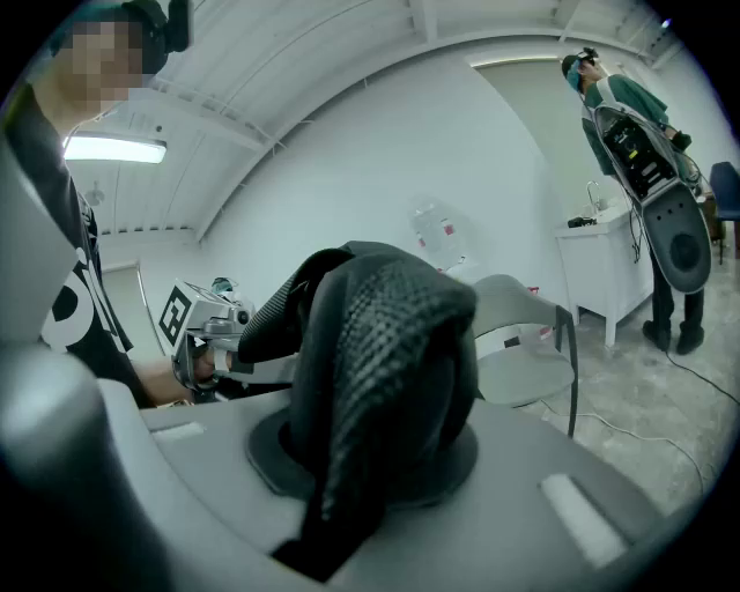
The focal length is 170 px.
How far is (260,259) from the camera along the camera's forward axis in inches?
74.05

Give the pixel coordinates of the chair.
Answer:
[530, 376]

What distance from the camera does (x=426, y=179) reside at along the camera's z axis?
1212 millimetres

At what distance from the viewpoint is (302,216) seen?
160.4cm

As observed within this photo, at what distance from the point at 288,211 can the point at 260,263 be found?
0.719m

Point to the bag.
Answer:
(383, 347)

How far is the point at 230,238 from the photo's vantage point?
2021 millimetres

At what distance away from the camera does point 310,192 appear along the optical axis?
1.528 m

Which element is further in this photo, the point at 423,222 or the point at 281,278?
the point at 281,278

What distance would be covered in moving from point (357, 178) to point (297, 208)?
26.90 inches

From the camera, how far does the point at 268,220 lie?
1.743 meters

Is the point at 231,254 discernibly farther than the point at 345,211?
Yes

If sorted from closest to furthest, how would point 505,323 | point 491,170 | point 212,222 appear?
1. point 505,323
2. point 491,170
3. point 212,222

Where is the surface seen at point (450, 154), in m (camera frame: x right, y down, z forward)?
(0.655, -1.115, 1.107)

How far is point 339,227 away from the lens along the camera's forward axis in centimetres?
150.2

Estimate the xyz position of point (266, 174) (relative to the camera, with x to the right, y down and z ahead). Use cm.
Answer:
(-120.7, -141.7, 166.2)

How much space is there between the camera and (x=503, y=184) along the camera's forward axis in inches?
40.87

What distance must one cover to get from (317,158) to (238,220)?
1.352 m

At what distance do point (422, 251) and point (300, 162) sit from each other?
5.071 ft
